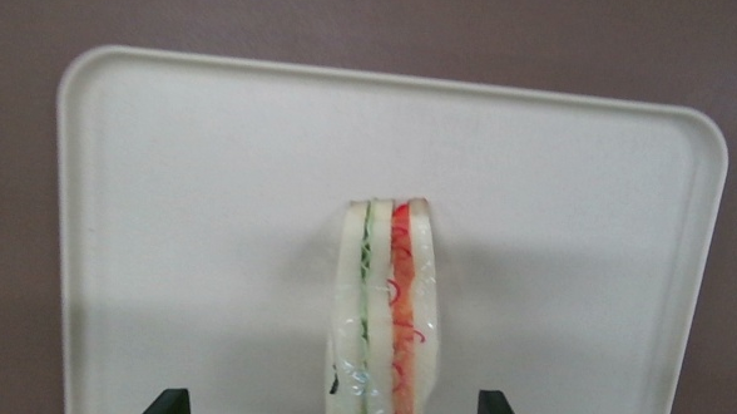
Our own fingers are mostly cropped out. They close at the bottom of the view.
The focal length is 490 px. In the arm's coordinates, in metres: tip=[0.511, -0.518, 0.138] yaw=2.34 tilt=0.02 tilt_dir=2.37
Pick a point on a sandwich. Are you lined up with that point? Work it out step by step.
Sandwich: at (382, 354)
Spot straight below the gripper: (346, 319)
Error right in the image ~ 0.018 m
Error up in the image ~ -0.016 m
Image right, in the arm's axes = (cos(yaw), sin(yaw)) = (cos(2.34), sin(2.34)) = (-0.696, 0.718)
Image up, in the arm's axes = (-sin(yaw), cos(yaw)) = (-0.718, -0.696)
Move = error right * image right + error up * image up = 0.018 * (-0.696, 0.718) + (-0.016) * (-0.718, -0.696) = (-0.001, 0.024) m
Target = tip + move = (0.511, -0.518) + (-0.001, 0.024) = (0.510, -0.494) m
Length of the move = sqrt((-0.001)**2 + 0.024**2) = 0.024 m
Lined up (within 0.02 m)? 0.024 >= 0.02, so no
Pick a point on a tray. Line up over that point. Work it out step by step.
Tray: at (197, 222)
Spot straight below the gripper: (346, 319)
Error right in the image ~ -0.088 m
Error up in the image ~ 0.044 m
Image right, in the arm's axes = (cos(yaw), sin(yaw)) = (cos(2.34), sin(2.34)) = (-0.696, 0.718)
Image up, in the arm's axes = (-sin(yaw), cos(yaw)) = (-0.718, -0.696)
Move = error right * image right + error up * image up = -0.088 * (-0.696, 0.718) + 0.044 * (-0.718, -0.696) = (0.030, -0.094) m
Target = tip + move = (0.511, -0.518) + (0.030, -0.094) = (0.541, -0.612) m
Length of the move = sqrt(0.030**2 + (-0.094)**2) = 0.099 m
Already lined up (within 0.02 m)? 0.099 >= 0.02, so no
